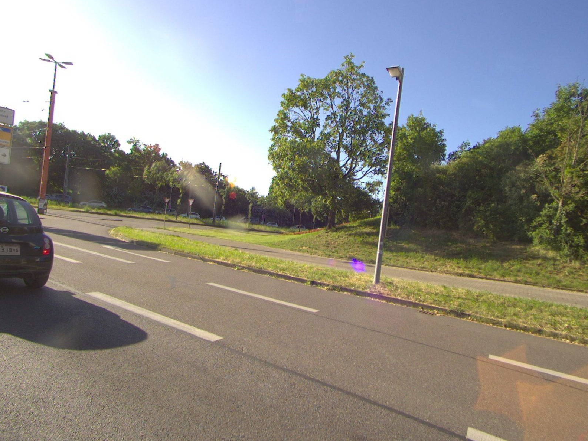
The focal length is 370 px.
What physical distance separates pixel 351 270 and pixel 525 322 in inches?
273

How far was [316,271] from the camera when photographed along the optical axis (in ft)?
40.8

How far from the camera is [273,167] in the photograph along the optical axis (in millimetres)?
26566

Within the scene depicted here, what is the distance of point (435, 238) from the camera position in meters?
20.0

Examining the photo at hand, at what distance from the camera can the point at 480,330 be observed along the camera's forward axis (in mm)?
7657

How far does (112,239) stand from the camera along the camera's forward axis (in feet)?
55.5

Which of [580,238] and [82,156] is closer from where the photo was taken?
[580,238]

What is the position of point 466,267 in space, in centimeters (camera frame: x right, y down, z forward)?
(751, 198, 1620)

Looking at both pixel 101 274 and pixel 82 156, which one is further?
pixel 82 156

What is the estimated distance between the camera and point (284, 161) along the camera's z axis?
2220 centimetres

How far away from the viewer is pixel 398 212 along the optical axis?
22.8m

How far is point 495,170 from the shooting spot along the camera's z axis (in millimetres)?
20831

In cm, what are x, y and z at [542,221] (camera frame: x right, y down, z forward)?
(1130, 7, 1713)

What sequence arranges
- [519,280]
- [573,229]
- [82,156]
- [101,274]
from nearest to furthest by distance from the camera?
[101,274] → [519,280] → [573,229] → [82,156]

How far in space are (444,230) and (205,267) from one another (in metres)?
14.4

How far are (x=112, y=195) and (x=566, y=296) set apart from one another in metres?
73.8

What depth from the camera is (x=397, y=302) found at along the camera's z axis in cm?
953

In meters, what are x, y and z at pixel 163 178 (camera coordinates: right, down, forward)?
(-20.85, -6.39, 58.02)

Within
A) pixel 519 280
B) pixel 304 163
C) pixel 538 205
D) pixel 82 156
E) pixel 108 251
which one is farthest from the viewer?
pixel 82 156

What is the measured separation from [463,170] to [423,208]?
2874mm

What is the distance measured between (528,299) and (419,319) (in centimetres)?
422

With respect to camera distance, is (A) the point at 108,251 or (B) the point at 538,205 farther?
(B) the point at 538,205

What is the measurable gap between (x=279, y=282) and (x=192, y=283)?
2869 mm
